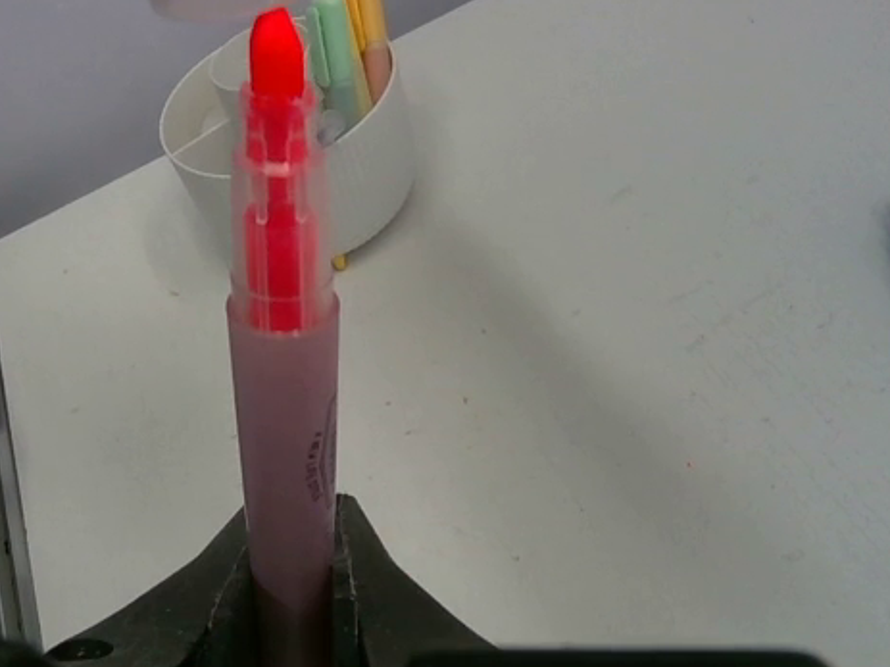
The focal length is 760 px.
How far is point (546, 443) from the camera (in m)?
0.387
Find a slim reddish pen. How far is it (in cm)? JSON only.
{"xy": [281, 304], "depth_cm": 7.1}
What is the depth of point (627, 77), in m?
0.511
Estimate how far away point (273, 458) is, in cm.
8.4
